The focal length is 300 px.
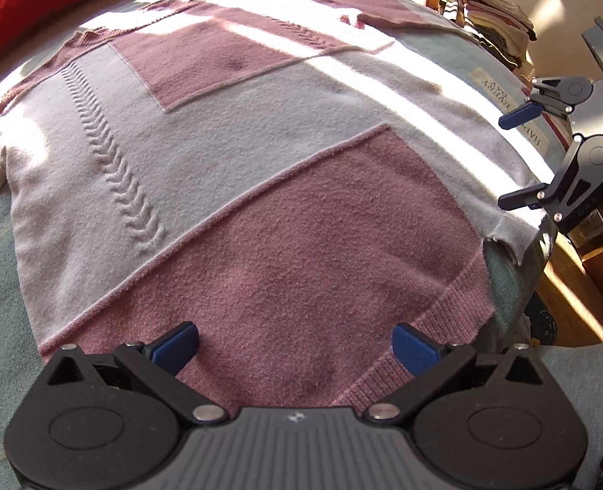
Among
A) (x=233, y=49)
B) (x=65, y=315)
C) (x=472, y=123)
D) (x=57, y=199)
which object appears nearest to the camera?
(x=65, y=315)

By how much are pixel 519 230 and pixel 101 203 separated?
33.0 centimetres

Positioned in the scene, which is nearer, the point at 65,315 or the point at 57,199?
the point at 65,315

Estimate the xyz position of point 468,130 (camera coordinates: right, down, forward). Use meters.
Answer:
(0.173, -0.120, 0.258)

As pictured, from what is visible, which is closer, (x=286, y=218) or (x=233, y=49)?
(x=286, y=218)

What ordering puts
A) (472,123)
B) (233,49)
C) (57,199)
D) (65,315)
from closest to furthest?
(65,315) < (57,199) < (233,49) < (472,123)

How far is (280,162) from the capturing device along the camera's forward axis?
0.192 meters

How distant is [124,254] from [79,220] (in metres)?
0.048

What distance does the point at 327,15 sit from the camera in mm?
296

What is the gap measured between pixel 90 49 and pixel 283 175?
1.014ft

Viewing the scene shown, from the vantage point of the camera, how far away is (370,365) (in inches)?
5.99

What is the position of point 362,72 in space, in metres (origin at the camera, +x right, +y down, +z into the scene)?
(0.060, -0.169, 0.253)

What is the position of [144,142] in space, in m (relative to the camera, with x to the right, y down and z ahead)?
(-0.111, -0.074, 0.182)

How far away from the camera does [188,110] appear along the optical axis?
7.75 inches

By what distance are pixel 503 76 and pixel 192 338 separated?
59.2 cm

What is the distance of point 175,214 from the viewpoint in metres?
0.168

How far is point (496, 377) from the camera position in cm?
6.4

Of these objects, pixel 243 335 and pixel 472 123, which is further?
pixel 472 123

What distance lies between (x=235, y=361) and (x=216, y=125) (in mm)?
157

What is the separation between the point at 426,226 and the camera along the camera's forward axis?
0.192 m

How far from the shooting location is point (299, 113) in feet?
0.693

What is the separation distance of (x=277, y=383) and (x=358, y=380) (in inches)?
1.73

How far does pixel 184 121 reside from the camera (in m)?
0.193
